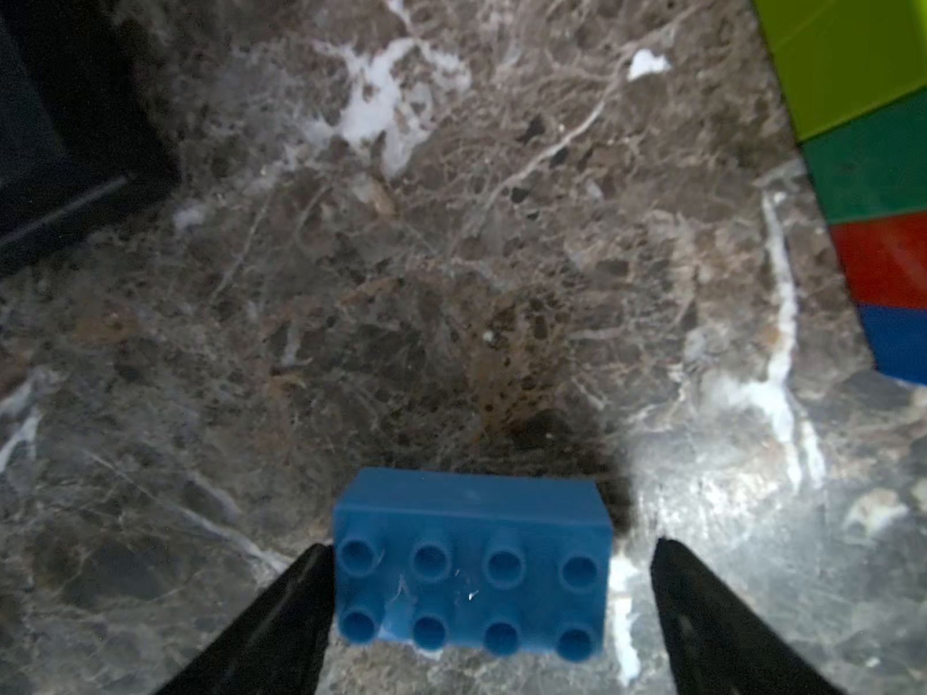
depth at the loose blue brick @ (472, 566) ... 8.4 cm
